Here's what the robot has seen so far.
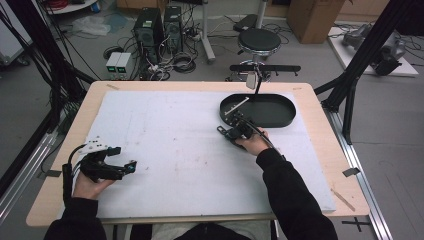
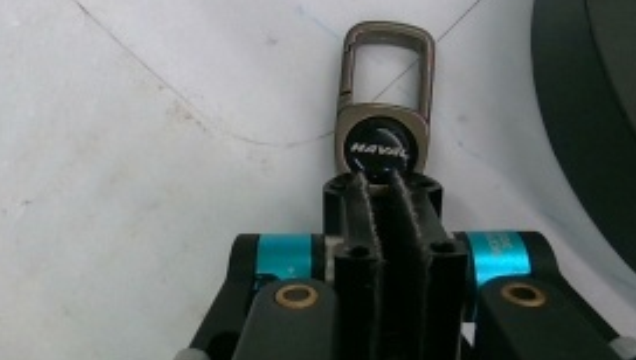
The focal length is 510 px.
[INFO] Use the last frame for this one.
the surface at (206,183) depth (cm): 11.9
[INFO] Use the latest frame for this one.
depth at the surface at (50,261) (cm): 11.6
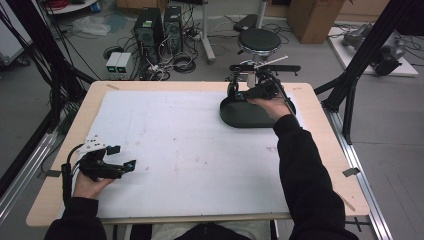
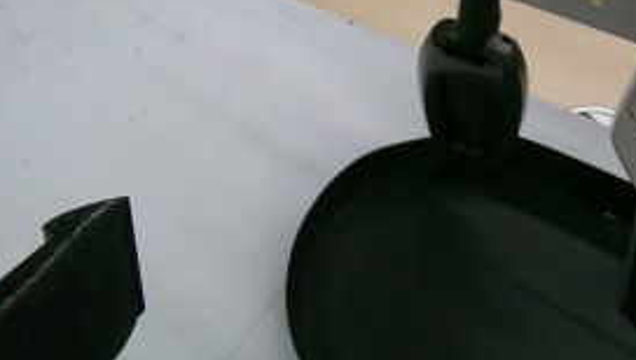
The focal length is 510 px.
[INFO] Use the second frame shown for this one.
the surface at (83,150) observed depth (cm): 12.2
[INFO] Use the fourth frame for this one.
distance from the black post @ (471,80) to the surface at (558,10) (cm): 112.5
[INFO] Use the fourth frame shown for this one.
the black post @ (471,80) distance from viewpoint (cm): 20.5
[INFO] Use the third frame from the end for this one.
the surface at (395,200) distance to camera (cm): 9.0
